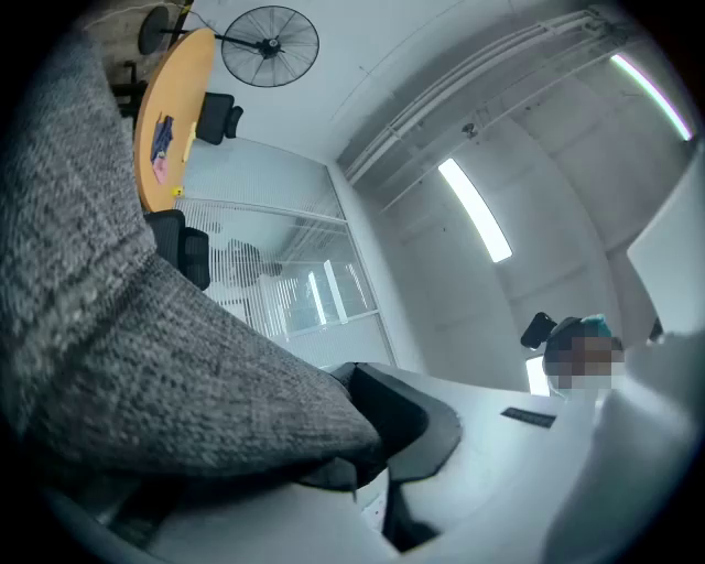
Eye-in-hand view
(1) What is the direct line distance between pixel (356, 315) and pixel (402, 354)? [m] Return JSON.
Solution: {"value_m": 0.70}
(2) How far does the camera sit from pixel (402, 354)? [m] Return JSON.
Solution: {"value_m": 1.63}
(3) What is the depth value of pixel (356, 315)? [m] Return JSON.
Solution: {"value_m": 1.46}
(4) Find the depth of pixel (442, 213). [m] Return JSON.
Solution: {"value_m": 2.25}
